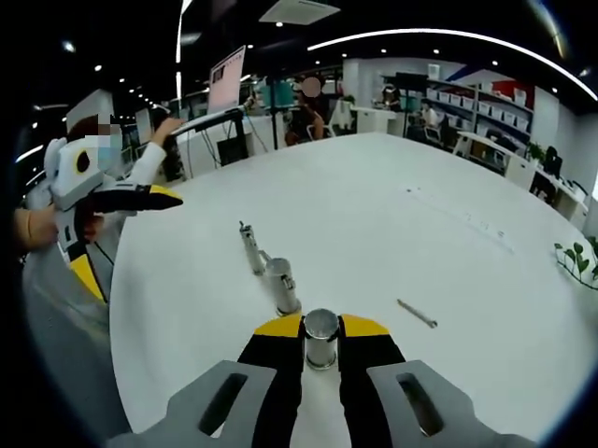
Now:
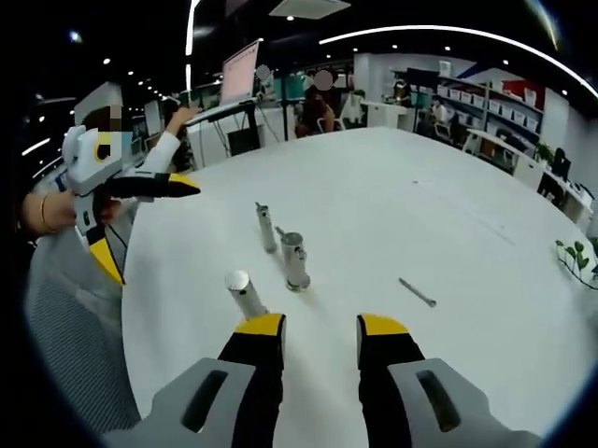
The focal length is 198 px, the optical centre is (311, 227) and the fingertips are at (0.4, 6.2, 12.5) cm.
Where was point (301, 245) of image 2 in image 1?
[288, 273]
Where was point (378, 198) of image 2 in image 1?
[371, 209]
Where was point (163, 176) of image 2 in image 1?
[143, 189]
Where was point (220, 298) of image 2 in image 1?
[207, 320]
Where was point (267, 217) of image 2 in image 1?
[251, 238]
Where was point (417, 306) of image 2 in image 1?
[418, 327]
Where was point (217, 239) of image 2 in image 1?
[202, 256]
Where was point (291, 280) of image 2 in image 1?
[282, 307]
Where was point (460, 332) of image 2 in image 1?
[461, 350]
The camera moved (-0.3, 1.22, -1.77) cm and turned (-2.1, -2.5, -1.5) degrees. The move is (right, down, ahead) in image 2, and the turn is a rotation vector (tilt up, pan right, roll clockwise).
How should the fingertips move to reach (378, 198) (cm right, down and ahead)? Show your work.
Same point in image 1: (371, 209)
Lens distortion: small
With the camera's turn undone = (371, 209) rotated by (2.1, 2.5, 1.5) degrees = (381, 203)
Shift in y = 203 - 198 = 5 px, too small to triangulate
Estimated depth ≈ 33.4 cm
Right of the camera ≈ 11.9 cm
Down from the camera ≈ -5.1 cm
From the fingertips = (right, down, depth) - fingertips = (11.9, -5.1, 33.4) - (0.4, 6.2, 12.5) = (11.5, -11.3, 20.9) cm
Would the fingertips close on that exact spot? no
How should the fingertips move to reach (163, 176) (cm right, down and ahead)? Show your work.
Same point in image 1: (143, 189)
Lens distortion: too large to triangulate
Estimated depth ≈ 19.2 cm
Right of the camera ≈ -18.9 cm
Down from the camera ≈ -6.4 cm
From the fingertips = (right, down, depth) - fingertips = (-18.9, -6.4, 19.2) - (0.4, 6.2, 12.5) = (-19.3, -12.6, 6.7) cm
Would the fingertips close on that exact spot? no
